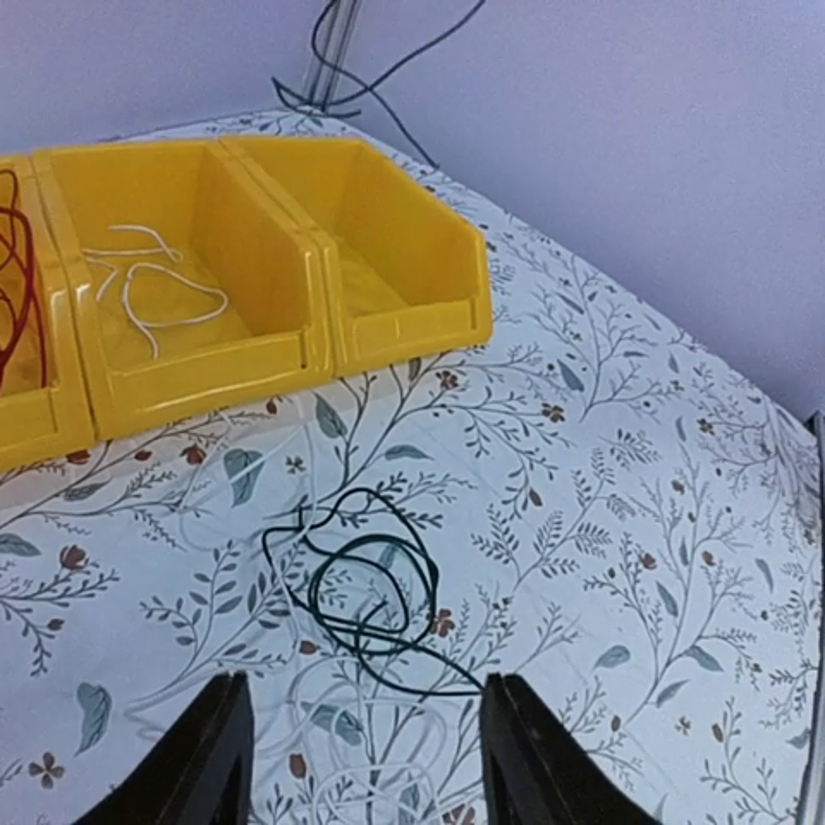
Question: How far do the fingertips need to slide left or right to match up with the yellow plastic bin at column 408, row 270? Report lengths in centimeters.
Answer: right 2.7

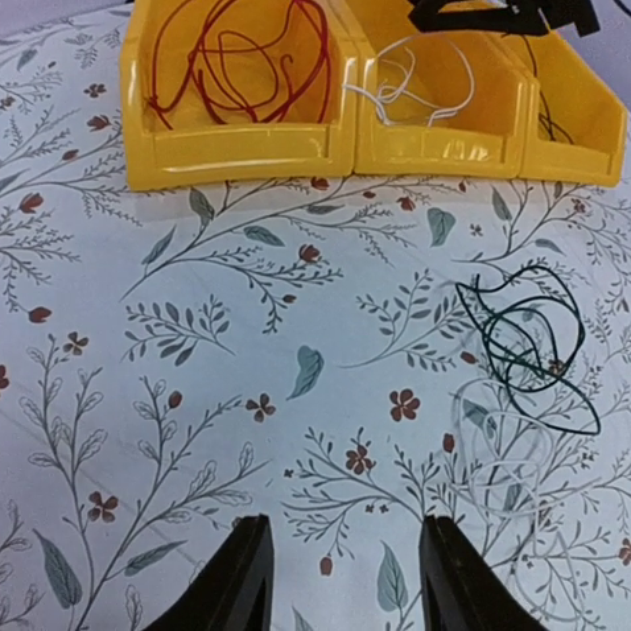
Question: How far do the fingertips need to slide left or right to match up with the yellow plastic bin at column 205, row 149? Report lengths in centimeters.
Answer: left 7.1

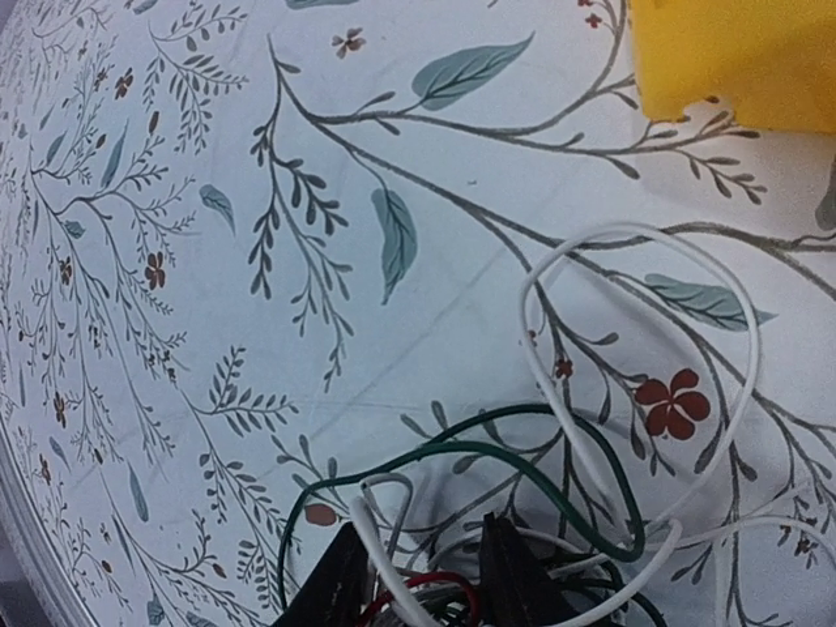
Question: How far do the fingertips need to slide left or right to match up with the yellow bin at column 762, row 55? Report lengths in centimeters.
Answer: right 4.0

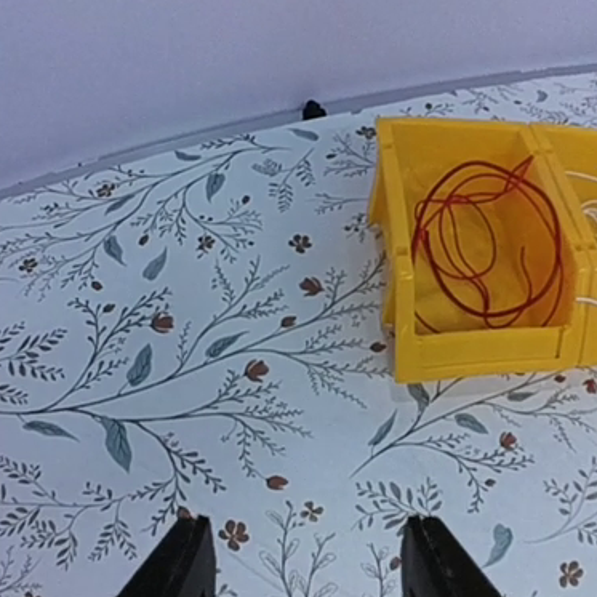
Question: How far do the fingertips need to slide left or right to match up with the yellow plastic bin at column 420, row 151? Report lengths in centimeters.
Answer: right 8.0

